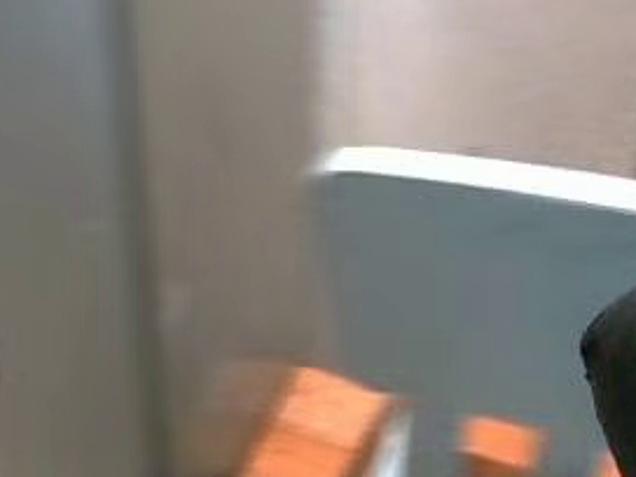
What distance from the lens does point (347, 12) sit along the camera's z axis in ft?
2.972

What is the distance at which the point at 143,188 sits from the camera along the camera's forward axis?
55.9 cm

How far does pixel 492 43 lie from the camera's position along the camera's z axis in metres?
0.876

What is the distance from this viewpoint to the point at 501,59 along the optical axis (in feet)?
2.883

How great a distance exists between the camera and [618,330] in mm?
102

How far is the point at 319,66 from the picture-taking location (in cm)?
90.9

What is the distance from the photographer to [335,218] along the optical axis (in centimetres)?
53.9

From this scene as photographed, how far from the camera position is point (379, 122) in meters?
0.936

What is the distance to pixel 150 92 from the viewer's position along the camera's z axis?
1.812 ft
